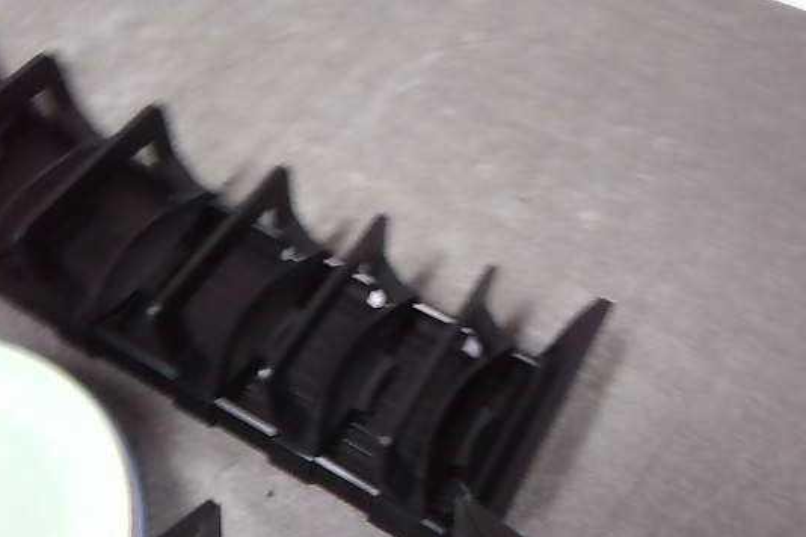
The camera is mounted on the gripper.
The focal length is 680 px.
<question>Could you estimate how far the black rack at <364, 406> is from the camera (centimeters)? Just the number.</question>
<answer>33.9</answer>
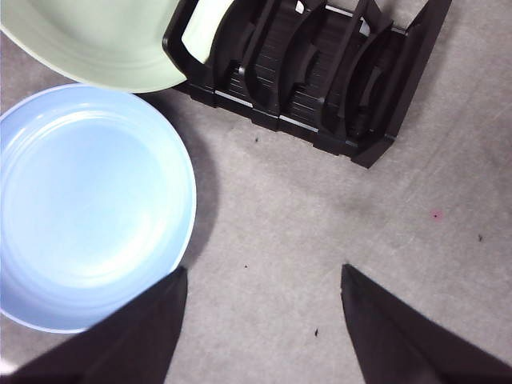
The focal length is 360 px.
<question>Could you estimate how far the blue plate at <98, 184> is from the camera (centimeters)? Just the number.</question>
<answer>30.9</answer>
